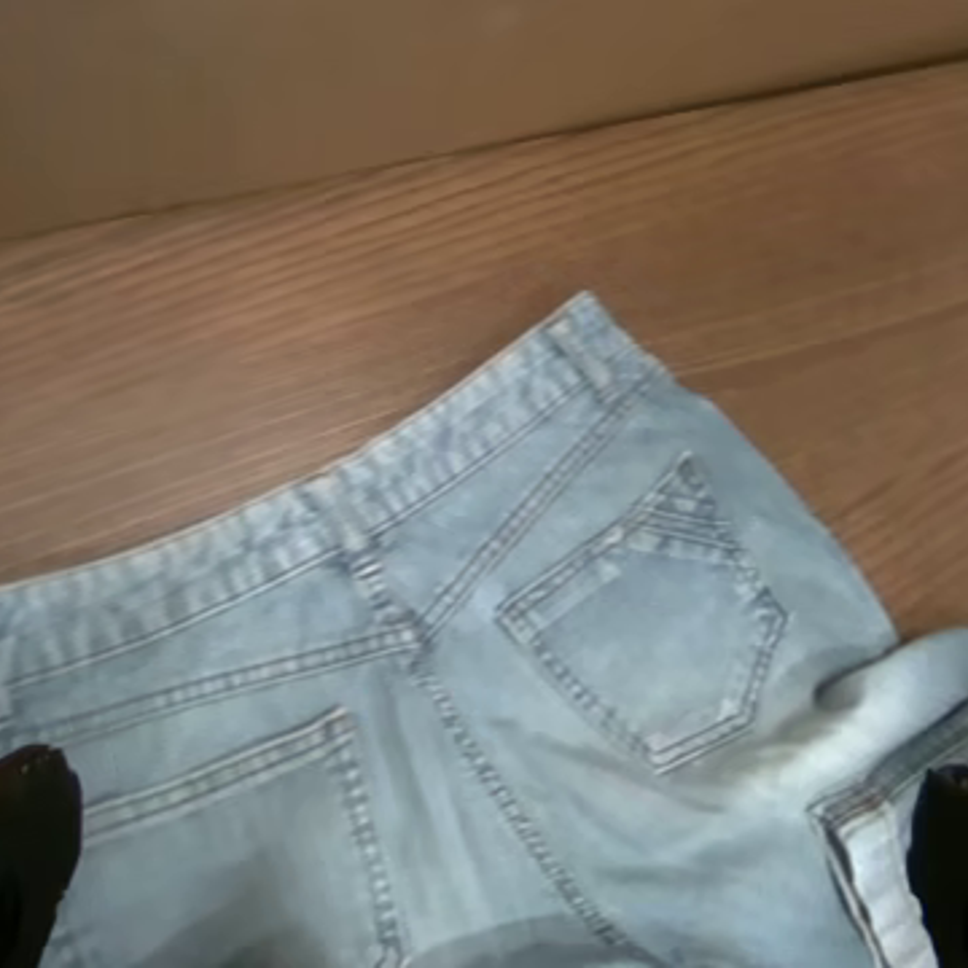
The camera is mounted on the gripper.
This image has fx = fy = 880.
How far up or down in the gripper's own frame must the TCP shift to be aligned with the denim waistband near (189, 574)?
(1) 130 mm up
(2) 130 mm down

(2) 130 mm down

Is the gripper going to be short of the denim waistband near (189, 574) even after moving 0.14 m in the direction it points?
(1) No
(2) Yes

(2) Yes

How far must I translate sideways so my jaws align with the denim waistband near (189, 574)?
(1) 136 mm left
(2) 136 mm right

(1) 136 mm left

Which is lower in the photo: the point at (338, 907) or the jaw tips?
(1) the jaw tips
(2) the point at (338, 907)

(2) the point at (338, 907)

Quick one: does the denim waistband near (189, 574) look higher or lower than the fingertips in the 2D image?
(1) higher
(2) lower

(1) higher

